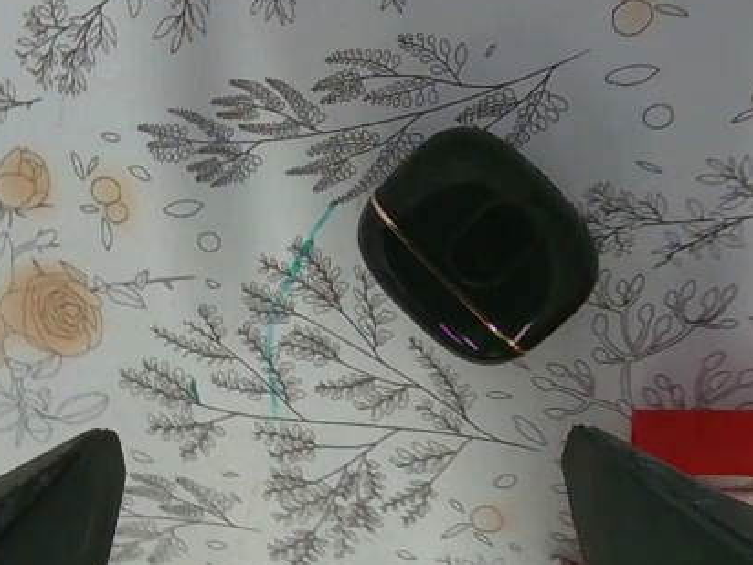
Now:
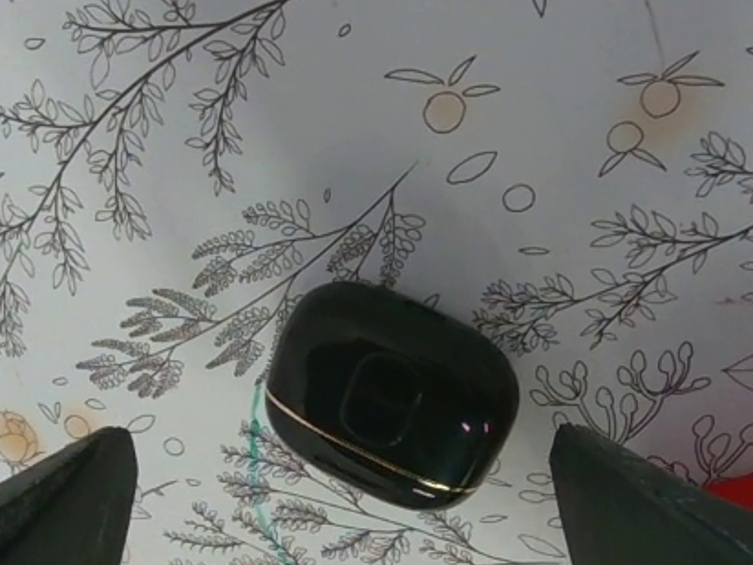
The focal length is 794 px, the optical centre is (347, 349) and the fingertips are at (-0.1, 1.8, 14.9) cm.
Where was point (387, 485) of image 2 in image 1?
[451, 322]
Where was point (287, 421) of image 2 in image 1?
[389, 236]
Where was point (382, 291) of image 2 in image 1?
[520, 151]
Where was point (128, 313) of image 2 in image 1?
[227, 92]
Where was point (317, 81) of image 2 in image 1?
out of view
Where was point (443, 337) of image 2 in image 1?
[559, 211]
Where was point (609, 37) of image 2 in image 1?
out of view
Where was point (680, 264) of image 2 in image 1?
out of view
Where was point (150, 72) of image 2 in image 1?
out of view
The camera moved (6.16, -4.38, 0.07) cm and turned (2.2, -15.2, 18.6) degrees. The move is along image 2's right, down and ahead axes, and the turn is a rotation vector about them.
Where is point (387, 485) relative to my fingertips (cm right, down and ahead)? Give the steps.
In image 1: (451, 322)
Lens distortion: small
With the camera's turn undone = (451, 322) rotated by (-2.2, 15.2, -18.6) degrees = (664, 282)
Parallax in x = 664 - 387 = 277 px
Pixels from centre = 664 - 347 = 317 px
Depth = (focal length * move right - pixels from centre * move ahead) / parallax = (794 * 6.16 - 317 * 0.07) / 277 = (4891.04 - 22.19) / 277 = 4868.85 / 277 = 17.6 cm
Right of the camera = (x - centre x) * depth / focal length = (387 - 347) * 17.6 / 794 = 0.9 cm
Down from the camera = (y - centre y) * depth / focal length = (485 - 349) * 17.6 / 794 = 3.0 cm
From the fingertips = (right, down, depth) - fingertips = (0.9, 3.0, 17.6) - (-0.1, 1.8, 14.9) = (1.0, 1.2, 2.7) cm
Between the fingers? no
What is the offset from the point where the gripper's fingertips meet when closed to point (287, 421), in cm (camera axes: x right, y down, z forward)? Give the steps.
In image 1: (389, 236)
Lens distortion: small
With the camera's turn undone = (389, 236) rotated by (-2.2, 15.2, -18.6) degrees = (568, 220)
Parallax in x = 568 - 287 = 281 px
Pixels from centre = 568 - 347 = 221 px
Depth = (focal length * move right - pixels from centre * move ahead) / parallax = (794 * 6.16 - 221 * 0.07) / 281 = (4891.04 - 15.47) / 281 = 4875.57 / 281 = 17.4 cm
Right of the camera = (x - centre x) * depth / focal length = (287 - 347) * 17.4 / 794 = -1.3 cm
Down from the camera = (y - centre y) * depth / focal length = (421 - 349) * 17.4 / 794 = 1.6 cm
From the fingertips = (right, down, depth) - fingertips = (-1.3, 1.6, 17.4) - (-0.1, 1.8, 14.9) = (-1.2, -0.2, 2.5) cm
Between the fingers? no
